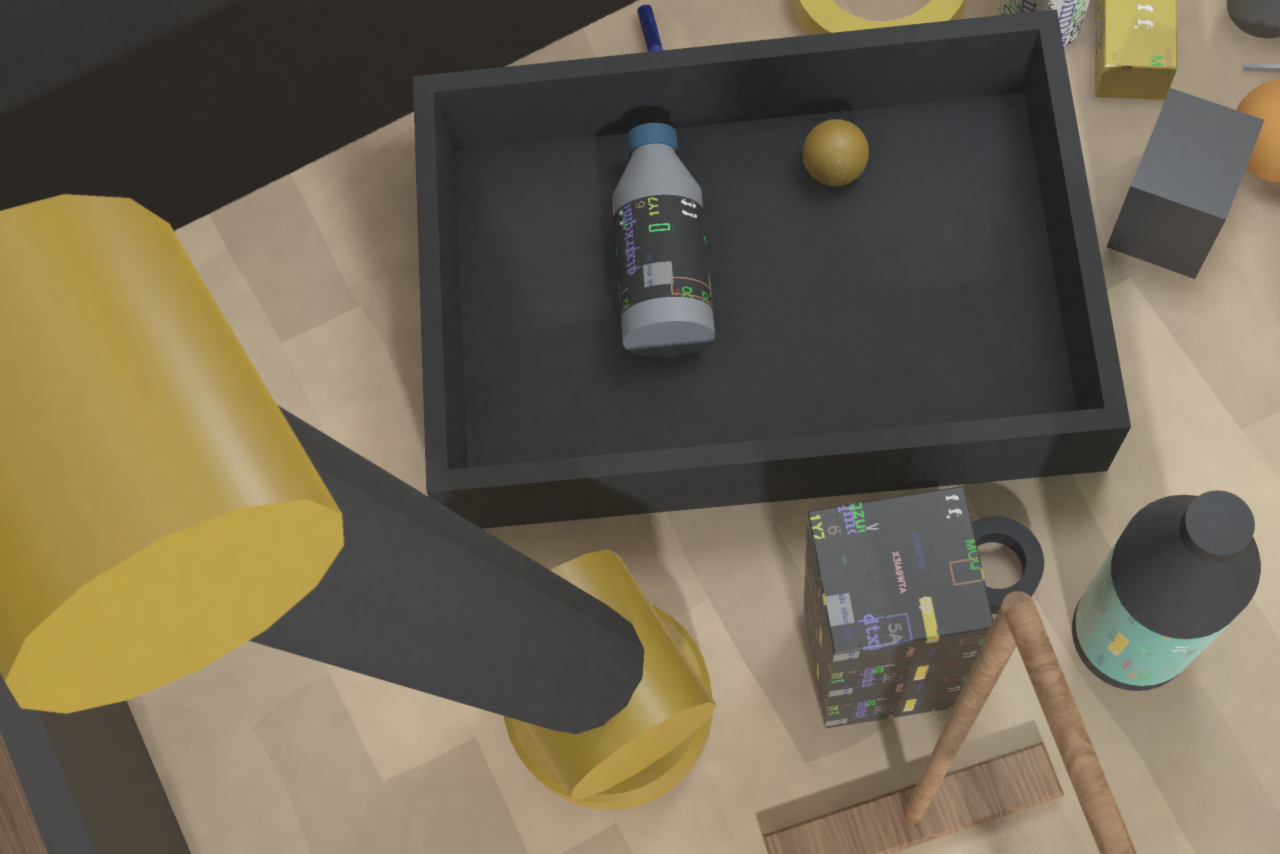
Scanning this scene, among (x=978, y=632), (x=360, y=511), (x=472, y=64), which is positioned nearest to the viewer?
(x=360, y=511)

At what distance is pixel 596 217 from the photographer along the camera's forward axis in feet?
3.596

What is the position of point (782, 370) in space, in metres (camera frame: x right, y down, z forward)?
(0.084, -0.033, 1.053)

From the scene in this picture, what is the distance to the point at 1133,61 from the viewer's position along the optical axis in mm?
1065

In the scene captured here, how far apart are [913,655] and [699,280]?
29.0cm

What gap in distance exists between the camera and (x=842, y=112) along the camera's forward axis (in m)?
1.107

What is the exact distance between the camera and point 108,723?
0.957 metres

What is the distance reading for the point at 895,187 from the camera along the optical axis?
1087 mm

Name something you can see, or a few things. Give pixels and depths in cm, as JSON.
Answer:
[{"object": "bottle", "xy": [1167, 589], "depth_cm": 82.7}, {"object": "ball", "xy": [835, 152], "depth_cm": 105.7}]

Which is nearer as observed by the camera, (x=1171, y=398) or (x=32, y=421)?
(x=32, y=421)

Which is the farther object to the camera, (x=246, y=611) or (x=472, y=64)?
(x=472, y=64)

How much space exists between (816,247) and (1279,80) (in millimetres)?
286

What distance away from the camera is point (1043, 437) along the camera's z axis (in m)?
0.955

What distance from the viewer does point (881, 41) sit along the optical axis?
1040 millimetres

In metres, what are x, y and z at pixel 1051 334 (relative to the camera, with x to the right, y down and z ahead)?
(0.242, -0.054, 1.047)

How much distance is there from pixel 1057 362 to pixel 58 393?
744 millimetres

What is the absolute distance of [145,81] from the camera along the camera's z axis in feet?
4.494
